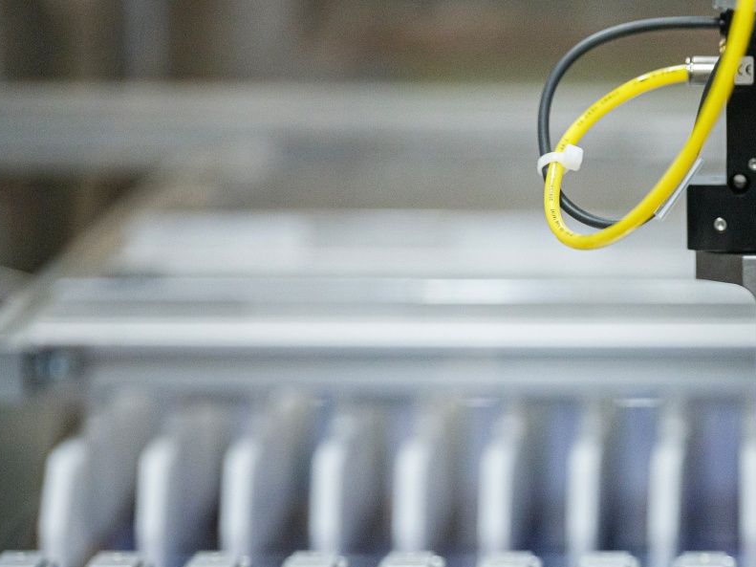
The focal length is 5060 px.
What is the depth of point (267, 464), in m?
2.407
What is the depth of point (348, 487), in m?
2.406
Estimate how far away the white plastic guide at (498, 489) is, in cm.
237.9
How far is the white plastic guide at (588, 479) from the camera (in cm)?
236.5
